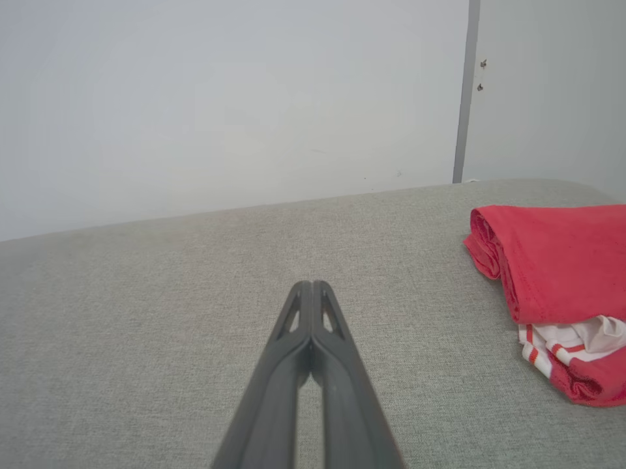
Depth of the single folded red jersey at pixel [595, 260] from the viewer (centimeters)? Around 22.4 cm
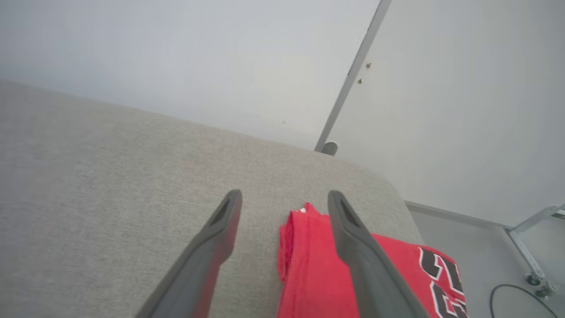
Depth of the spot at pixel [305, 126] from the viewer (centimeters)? Around 55.9 cm
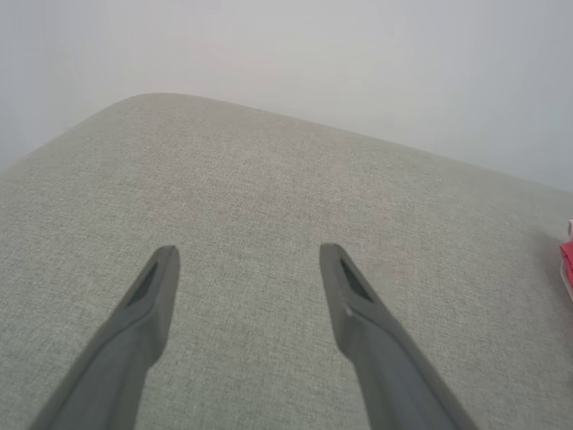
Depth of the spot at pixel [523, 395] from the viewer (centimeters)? Around 21.4 cm
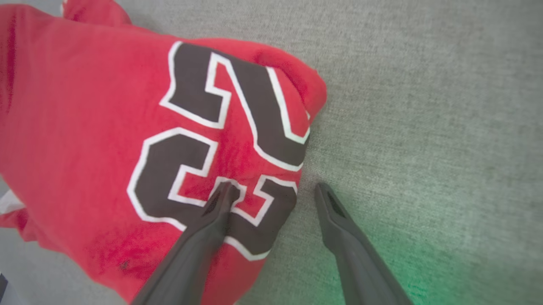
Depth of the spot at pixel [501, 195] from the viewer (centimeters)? Around 7.5 cm
